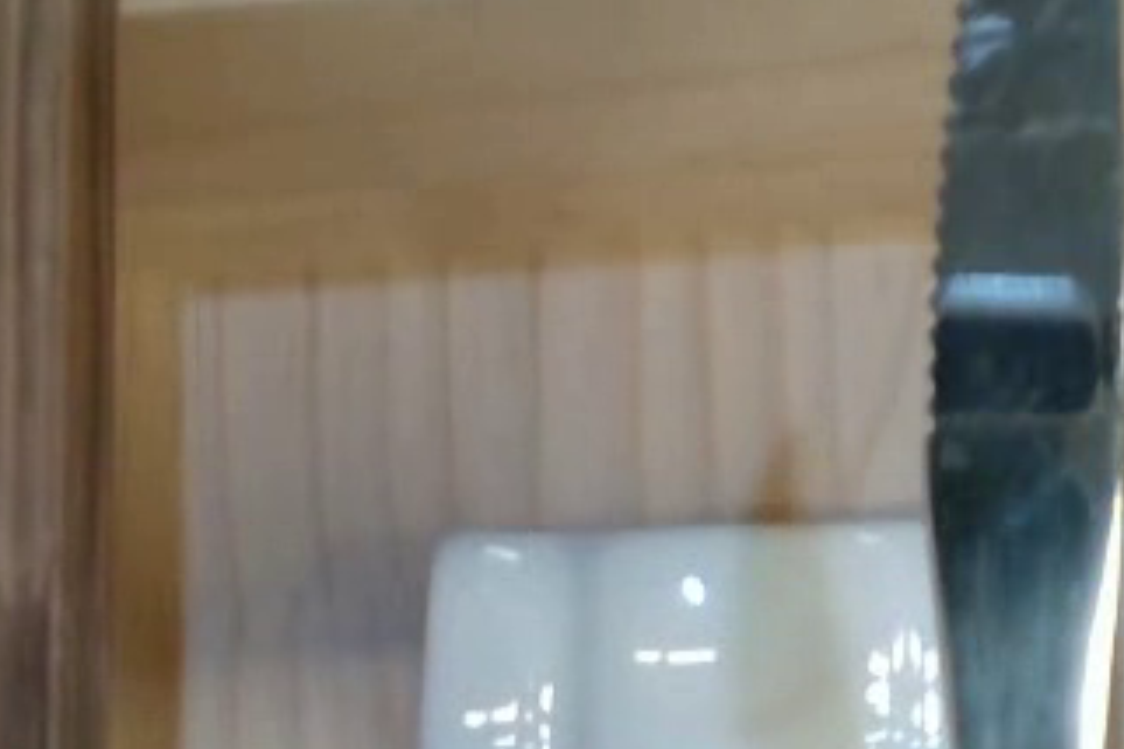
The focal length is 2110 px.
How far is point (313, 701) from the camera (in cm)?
35.5
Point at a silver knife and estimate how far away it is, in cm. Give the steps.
Position in the image: (1027, 435)
Edges: (933, 399), (1115, 401)
Span in the image = √((1115 - 933)² + (401 - 399)²) = 182 px
Physical span ≈ 1.4 cm
Depth = focal length · physical span / span in the image = 2110 · 1.4 / 182 = 16.2 cm
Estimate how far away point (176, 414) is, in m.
0.37
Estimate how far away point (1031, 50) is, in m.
0.16
